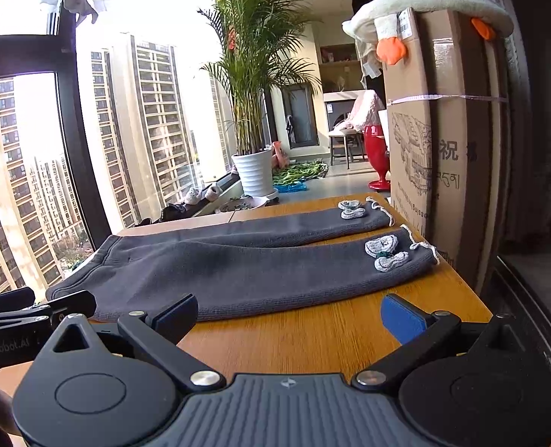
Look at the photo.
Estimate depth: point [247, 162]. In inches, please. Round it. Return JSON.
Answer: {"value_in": 80}
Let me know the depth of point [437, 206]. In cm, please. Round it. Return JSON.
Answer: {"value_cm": 55}
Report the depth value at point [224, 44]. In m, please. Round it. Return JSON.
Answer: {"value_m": 1.99}
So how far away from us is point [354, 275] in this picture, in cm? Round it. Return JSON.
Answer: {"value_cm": 24}
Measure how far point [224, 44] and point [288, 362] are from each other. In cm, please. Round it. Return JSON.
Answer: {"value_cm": 246}
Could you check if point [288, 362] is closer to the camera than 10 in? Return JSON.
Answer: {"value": true}
